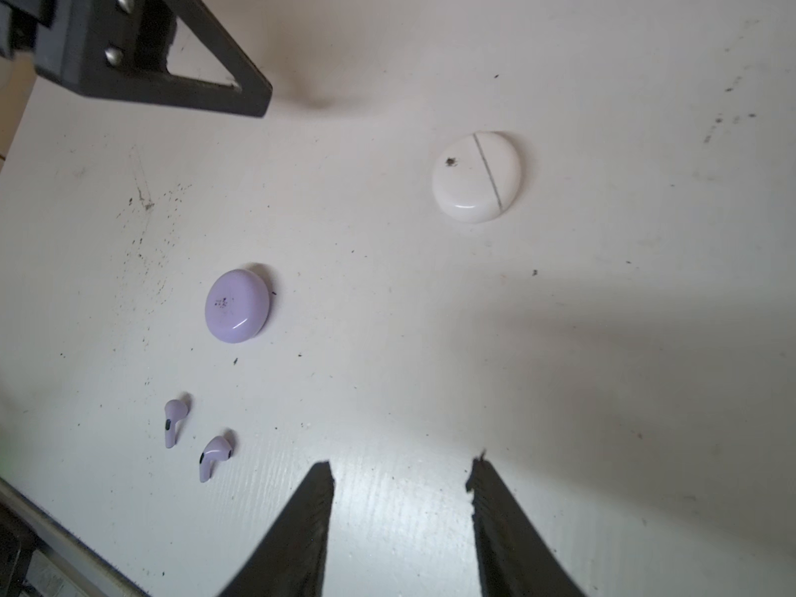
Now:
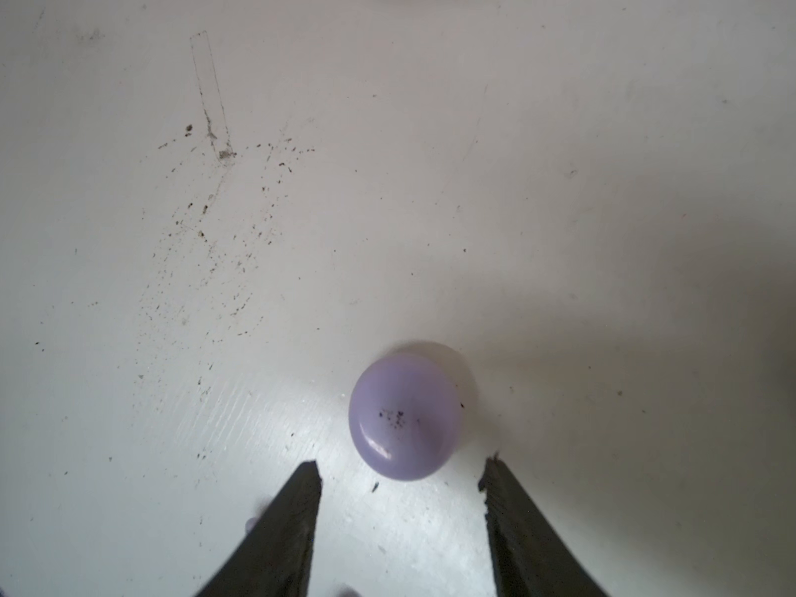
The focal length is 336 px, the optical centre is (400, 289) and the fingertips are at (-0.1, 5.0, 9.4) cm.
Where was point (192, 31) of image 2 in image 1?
[129, 147]
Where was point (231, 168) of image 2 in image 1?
[152, 212]
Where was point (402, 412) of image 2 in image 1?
[226, 298]
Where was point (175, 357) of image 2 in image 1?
[130, 330]
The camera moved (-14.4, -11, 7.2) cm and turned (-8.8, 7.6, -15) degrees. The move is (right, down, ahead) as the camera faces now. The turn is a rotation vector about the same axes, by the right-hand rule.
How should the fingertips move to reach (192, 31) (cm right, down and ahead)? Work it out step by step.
Same point in image 1: (129, 147)
Lens distortion: small
Without the rotation = (129, 147) rotated by (8.8, -7.6, 15) degrees = (78, -34)
Parallax in x = 78 − 192 = -114 px
Pixels from centre = 78 − 400 = -322 px
Depth = (focal length × move right − pixels from centre × move ahead) ÷ parallax = (336 × (-14.4) − (-322) × 7.2) ÷ (-114) = (-4838.4 − (-2318.4)) ÷ (-114) = -2520 ÷ (-114) = 22.1 cm
Right of the camera ≈ -13.8 cm
Down from the camera ≈ -16.0 cm
Offset = (right, down, depth) − fingertips = (-13.8, -16.0, 22.1) − (-0.1, 5.0, 9.4) = (-13.7, -21.0, 12.7) cm
Would the fingertips close on that exact spot? no
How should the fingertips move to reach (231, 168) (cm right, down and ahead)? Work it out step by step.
Same point in image 1: (152, 212)
Lens distortion: small
Without the rotation = (152, 212) rotated by (8.8, -7.6, 15) degrees = (97, 61)
Parallax in x = 97 − 231 = -134 px
Pixels from centre = 97 − 400 = -303 px
Depth = (focal length × move right − pixels from centre × move ahead) ÷ parallax = (336 × (-14.4) − (-303) × 7.2) ÷ (-134) = (-4838.4 − (-2181.6)) ÷ (-134) = -2656.8 ÷ (-134) = 19.8 cm
Right of the camera ≈ -9.9 cm
Down from the camera ≈ -6.7 cm
Offset = (right, down, depth) − fingertips = (-9.9, -6.7, 19.8) − (-0.1, 5.0, 9.4) = (-9.8, -11.7, 10.4) cm
Would the fingertips close on that exact spot? no
